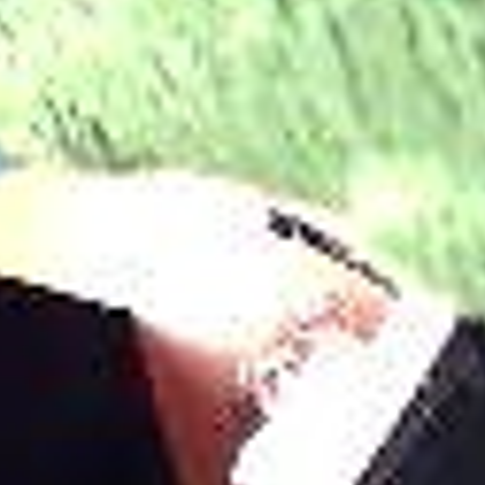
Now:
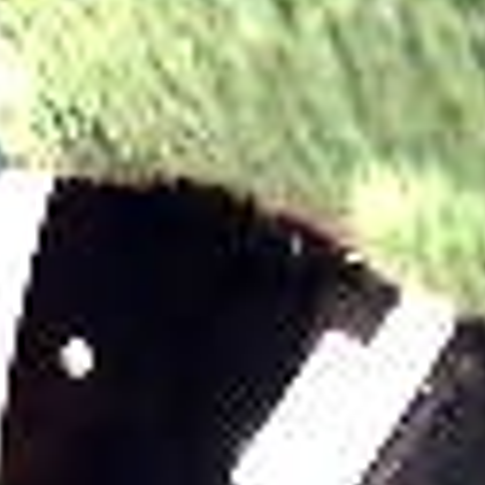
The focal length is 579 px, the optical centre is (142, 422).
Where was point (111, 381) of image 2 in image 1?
out of view
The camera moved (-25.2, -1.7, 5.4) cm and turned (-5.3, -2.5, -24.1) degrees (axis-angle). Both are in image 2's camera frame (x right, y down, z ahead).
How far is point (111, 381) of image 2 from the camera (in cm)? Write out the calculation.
Match in image 1: out of view, so can't triangulate
Estimated depth: about 45.7 cm
